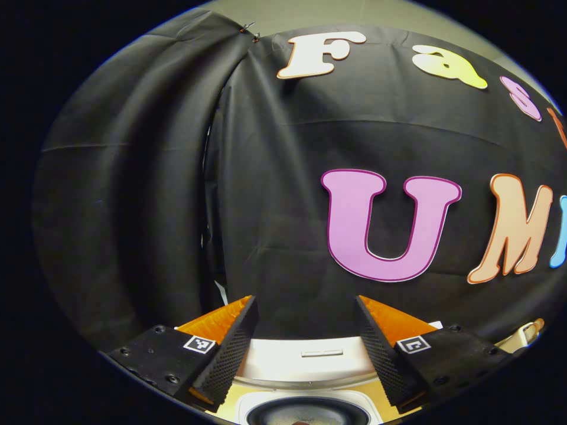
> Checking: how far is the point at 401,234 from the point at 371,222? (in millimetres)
Approx. 71 millimeters
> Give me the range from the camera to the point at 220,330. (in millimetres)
Approx. 87 millimeters
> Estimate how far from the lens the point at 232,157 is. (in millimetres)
Approx. 429 millimeters
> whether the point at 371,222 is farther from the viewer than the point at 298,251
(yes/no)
No
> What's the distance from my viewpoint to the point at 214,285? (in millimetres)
Approx. 468 millimeters
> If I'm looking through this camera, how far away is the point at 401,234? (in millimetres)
Approx. 334 millimeters
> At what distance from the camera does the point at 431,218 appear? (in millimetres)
Approx. 290 millimeters
